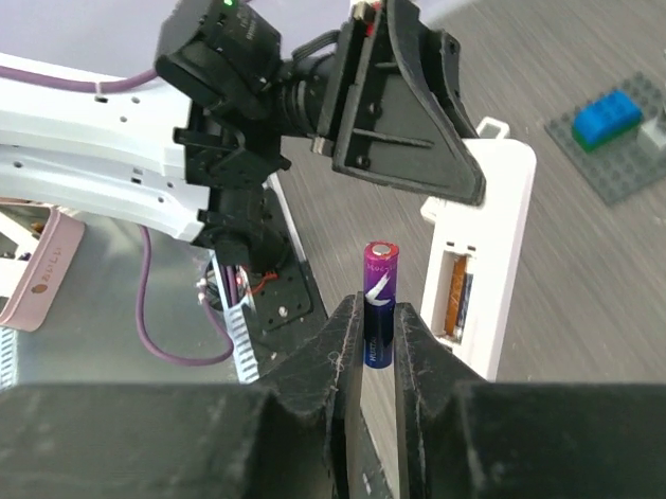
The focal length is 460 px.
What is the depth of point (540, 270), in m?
0.490
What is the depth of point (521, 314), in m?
0.479
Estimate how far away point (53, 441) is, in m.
0.031
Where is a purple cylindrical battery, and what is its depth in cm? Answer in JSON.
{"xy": [380, 253], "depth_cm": 13.4}
